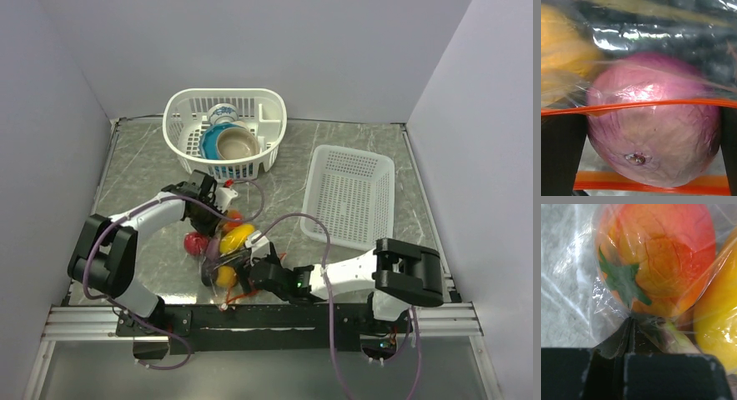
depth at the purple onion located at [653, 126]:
0.11 meters
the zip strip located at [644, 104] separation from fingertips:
0.05 meters
